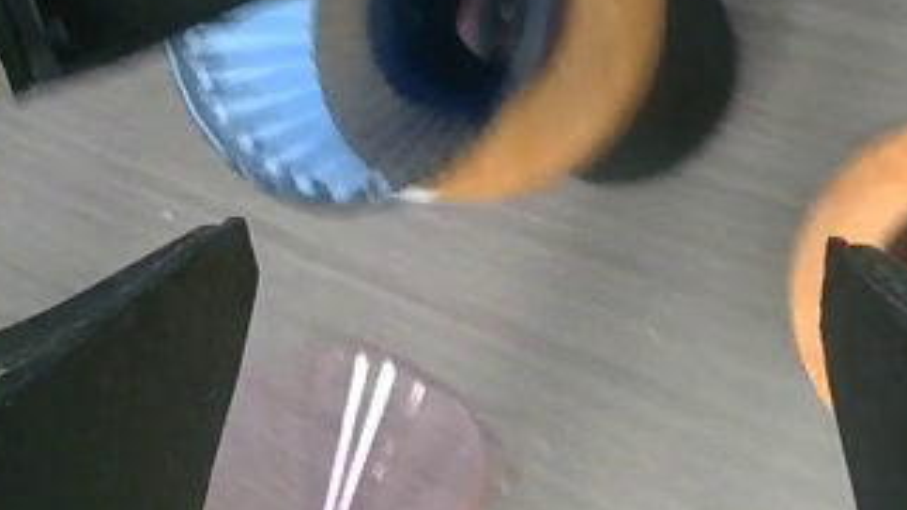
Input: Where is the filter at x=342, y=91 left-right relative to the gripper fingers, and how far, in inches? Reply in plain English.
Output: The side offset from the fingertips to the filter at x=342, y=91 works out to 1.9 in left.
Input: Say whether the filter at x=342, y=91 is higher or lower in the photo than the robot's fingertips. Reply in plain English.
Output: The filter at x=342, y=91 is higher in the photo.
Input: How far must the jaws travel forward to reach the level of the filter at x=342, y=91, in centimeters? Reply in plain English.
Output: Counting only the direction the gripper points, the filter at x=342, y=91 is ahead of the jaw tips by 9.6 cm.
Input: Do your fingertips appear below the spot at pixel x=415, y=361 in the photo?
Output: No.
